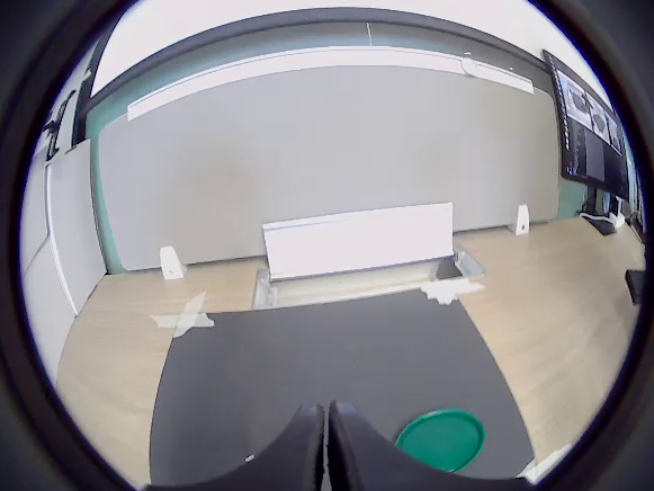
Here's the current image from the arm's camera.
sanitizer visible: No.
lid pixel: column 444, row 438
